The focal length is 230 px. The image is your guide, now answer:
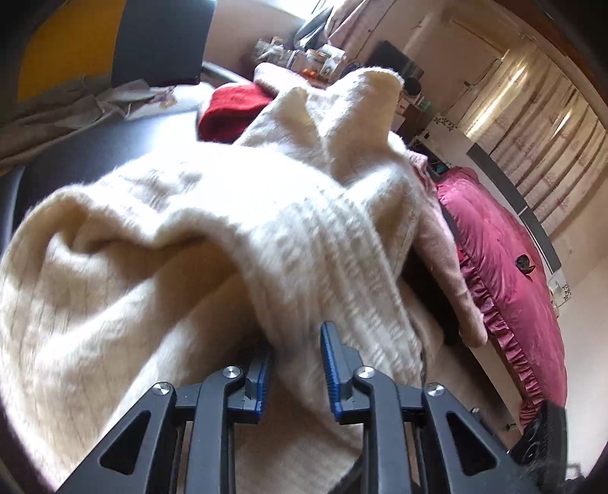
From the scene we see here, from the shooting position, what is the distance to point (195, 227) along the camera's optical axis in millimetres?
102

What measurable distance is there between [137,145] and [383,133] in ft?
1.08

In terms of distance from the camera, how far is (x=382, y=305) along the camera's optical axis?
0.458ft

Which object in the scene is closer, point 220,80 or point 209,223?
point 209,223

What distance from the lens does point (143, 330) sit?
0.10 meters

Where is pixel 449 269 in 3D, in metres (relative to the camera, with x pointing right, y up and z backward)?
(0.173, -0.007, -0.229)

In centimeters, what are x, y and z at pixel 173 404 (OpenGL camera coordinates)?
(-4.4, -4.9, -6.2)

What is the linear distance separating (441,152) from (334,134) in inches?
107.86

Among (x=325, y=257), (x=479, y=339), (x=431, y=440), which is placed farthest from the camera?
(x=479, y=339)

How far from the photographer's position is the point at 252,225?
0.10 meters

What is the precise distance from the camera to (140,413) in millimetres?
53

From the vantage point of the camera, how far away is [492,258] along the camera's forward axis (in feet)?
2.41

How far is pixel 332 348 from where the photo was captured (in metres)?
0.10

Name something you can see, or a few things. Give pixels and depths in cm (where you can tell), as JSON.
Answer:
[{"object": "magenta ruffled cushion", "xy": [505, 266]}, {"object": "cream ribbed knit sweater", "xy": [212, 228], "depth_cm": 9.7}, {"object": "dark chair seat", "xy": [76, 152]}, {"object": "red garment", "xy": [231, 110], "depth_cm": 24.9}]

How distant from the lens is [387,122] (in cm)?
22.2

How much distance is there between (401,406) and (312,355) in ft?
0.21

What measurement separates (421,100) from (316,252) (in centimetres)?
278.4

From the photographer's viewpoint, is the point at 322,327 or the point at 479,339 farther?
the point at 479,339
